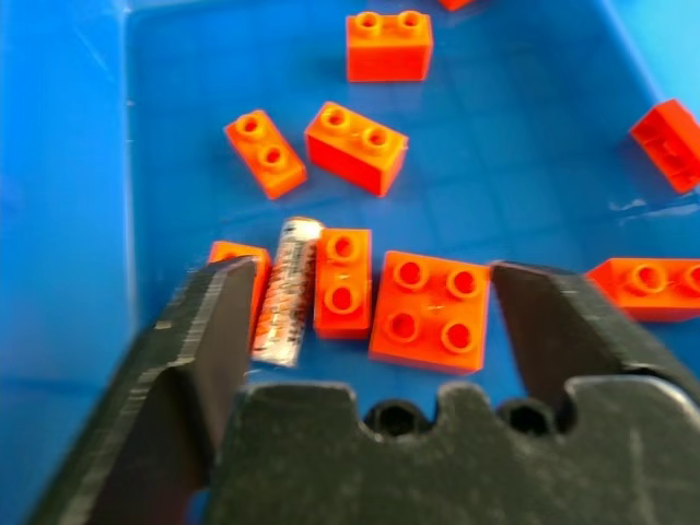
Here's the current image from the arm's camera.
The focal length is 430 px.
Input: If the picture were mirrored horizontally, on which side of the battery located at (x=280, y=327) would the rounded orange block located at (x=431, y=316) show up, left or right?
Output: left
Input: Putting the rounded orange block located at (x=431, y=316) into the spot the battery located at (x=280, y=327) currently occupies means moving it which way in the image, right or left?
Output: left
